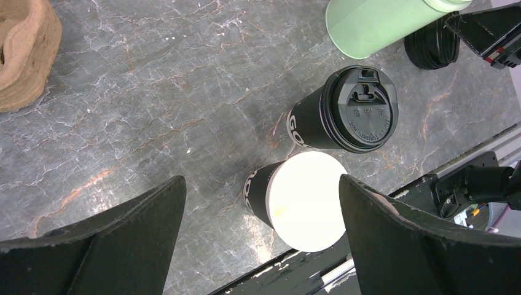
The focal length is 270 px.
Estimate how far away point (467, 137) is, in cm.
51.4
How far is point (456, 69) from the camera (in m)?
0.517
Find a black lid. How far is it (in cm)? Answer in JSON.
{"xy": [364, 101], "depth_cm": 26.0}
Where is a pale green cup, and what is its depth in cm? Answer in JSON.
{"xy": [368, 24], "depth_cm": 34.1}
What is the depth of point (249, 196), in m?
0.291
